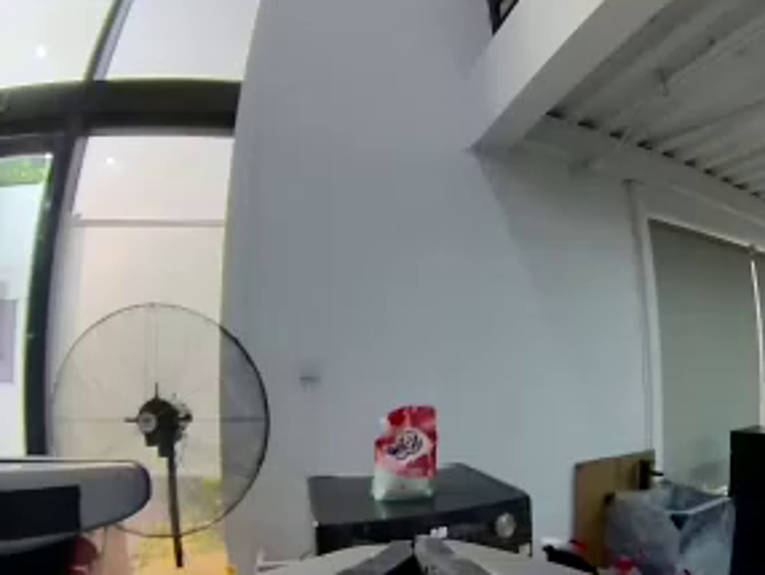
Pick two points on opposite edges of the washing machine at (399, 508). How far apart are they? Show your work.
Physical span ≈ 59.5 cm
Edge pixels: (311, 511), (531, 505)
Span in pixels = sqrt((531 - 311)^2 + (511 - 505)^2) = 220 px
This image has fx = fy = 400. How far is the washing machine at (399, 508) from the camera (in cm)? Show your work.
Depth = focal length * physical span / span in pixels = 400 * 59.5 / 220 = 108.2 cm
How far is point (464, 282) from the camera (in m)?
1.915
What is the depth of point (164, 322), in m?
1.294
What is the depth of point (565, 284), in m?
2.113
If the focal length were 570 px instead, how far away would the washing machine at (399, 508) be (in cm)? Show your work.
Depth = focal length * physical span / span in pixels = 570 * 59.5 / 220 = 154.2 cm
